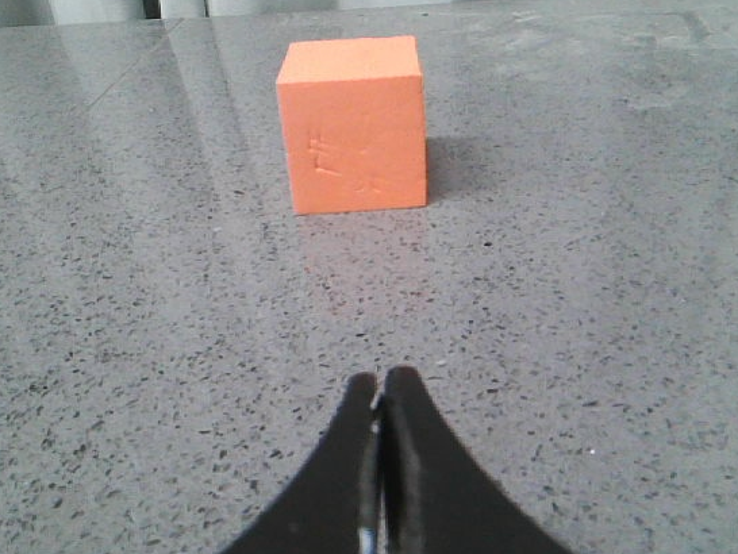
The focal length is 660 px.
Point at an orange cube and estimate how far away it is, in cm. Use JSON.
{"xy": [350, 93], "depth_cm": 27.0}
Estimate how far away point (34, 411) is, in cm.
20.6
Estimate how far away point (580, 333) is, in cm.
21.9
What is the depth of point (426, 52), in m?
0.50
